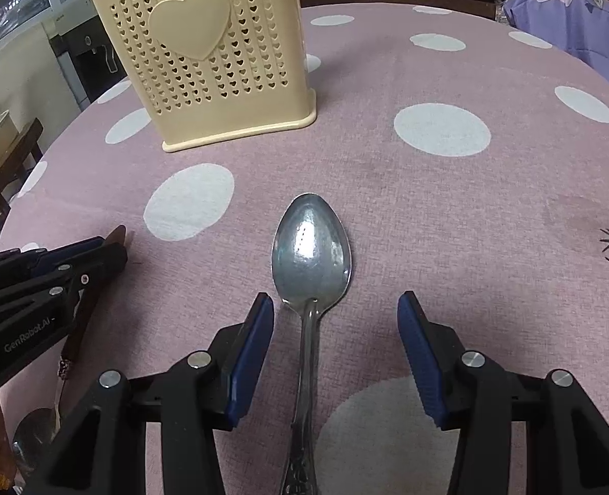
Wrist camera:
Looking through the camera, the point at (234,127) is about 22.6 centimetres away.
Looking through the camera, the point at (121,277) is about 17.0 centimetres away.
Looking through the camera, the point at (121,326) is about 15.0 centimetres away.
Looking through the camera, the point at (169,311) is about 15.1 centimetres away.
Looking through the camera, the point at (229,469) is about 10.2 centimetres away.
Looking through the camera, the point at (216,120) is about 21.9 centimetres away.
The distance from the camera to the point at (105,422) is 5.4 centimetres.
